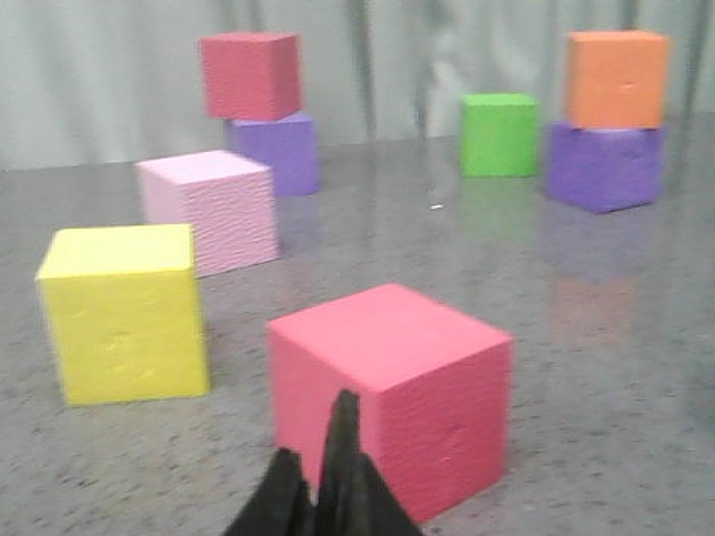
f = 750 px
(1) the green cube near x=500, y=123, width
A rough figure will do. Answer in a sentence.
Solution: The true width of the green cube near x=500, y=123 is 0.06 m.
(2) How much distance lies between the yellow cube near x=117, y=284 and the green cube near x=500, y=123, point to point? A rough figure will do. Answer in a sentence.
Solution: The 3D distance between the yellow cube near x=117, y=284 and the green cube near x=500, y=123 comes to 0.44 m.
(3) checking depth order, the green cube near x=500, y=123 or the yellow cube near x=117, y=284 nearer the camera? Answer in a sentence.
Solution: Between the green cube near x=500, y=123 and the yellow cube near x=117, y=284, the one closer to the camera is the yellow cube.
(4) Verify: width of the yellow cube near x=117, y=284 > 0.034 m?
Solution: yes
